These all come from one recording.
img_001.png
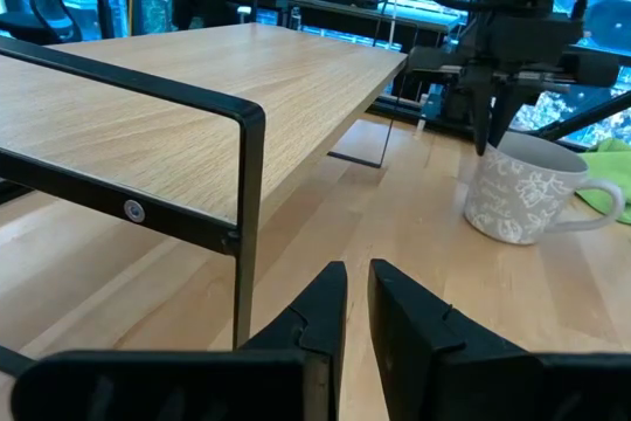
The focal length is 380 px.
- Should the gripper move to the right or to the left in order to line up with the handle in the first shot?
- Right
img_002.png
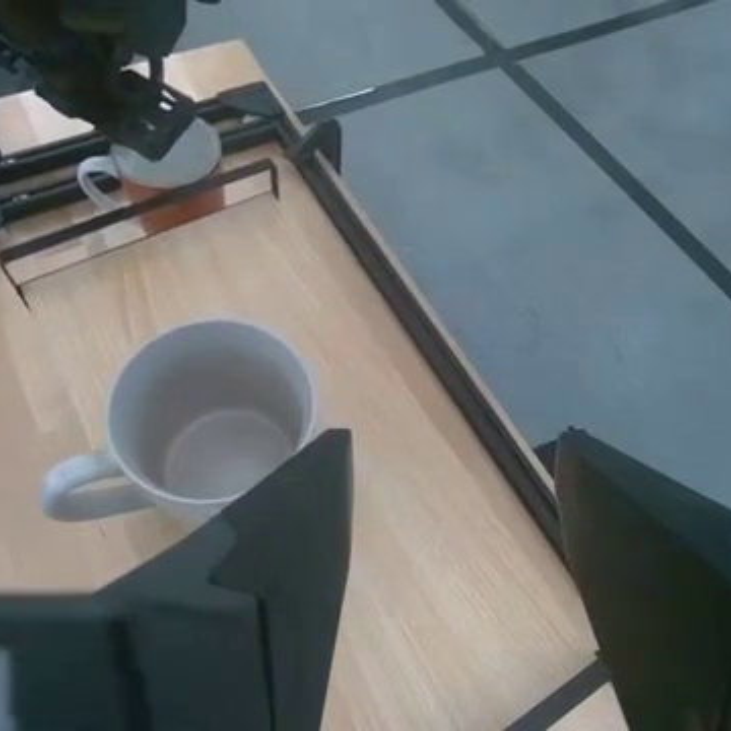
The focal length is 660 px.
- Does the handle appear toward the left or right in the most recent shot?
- Left
